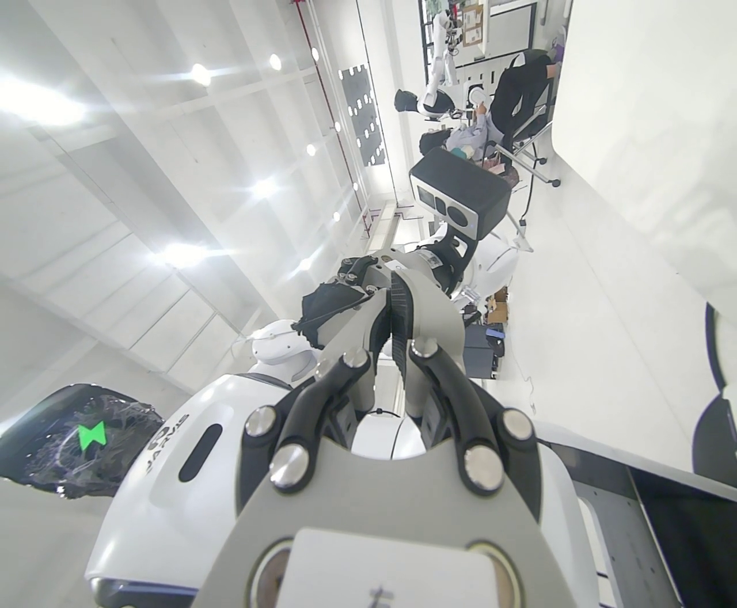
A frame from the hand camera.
Estimate how far from the lens point column 246, row 396 is.
=> 413 millimeters
Taking depth into account, what's the distance between point column 299, row 163 and point column 439, row 291?
=> 5209 millimeters
depth of point column 474, row 215
=> 159 millimeters
How far does the camera sit from point column 527, row 129?
=> 2283 millimeters
Which is nearest the camera out of point column 299, row 163 and point column 439, row 291?
=> point column 439, row 291
What's the depth of point column 512, row 75 in this frame?
=> 1959 millimeters
Tell me the distance from the viewpoint to point column 92, row 491.
=> 432 millimeters
